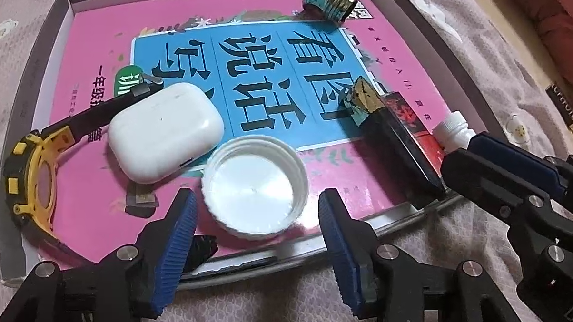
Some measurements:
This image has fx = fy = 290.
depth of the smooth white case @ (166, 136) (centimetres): 14.0
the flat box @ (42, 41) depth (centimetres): 16.0
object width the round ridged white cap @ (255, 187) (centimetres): 5.1
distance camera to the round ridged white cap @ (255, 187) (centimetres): 14.0
